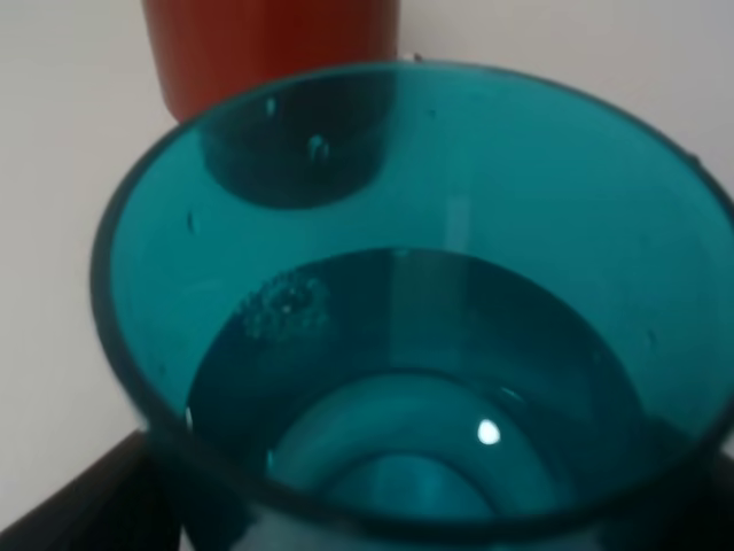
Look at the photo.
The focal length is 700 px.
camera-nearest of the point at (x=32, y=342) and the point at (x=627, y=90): point at (x=32, y=342)
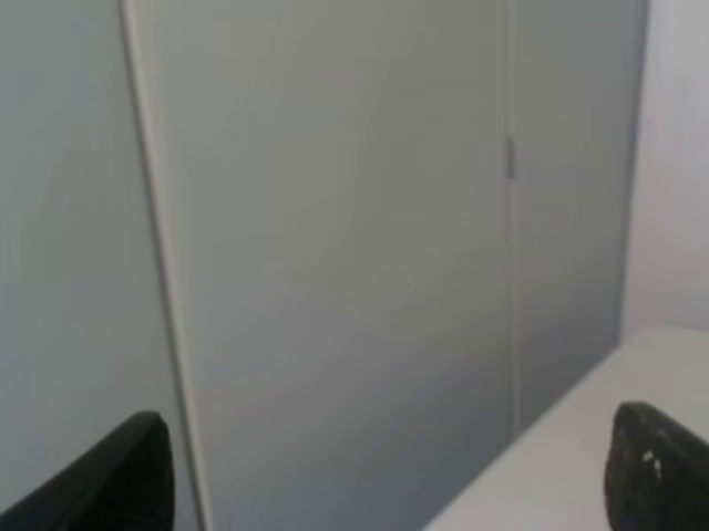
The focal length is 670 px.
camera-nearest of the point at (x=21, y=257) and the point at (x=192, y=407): point at (x=21, y=257)
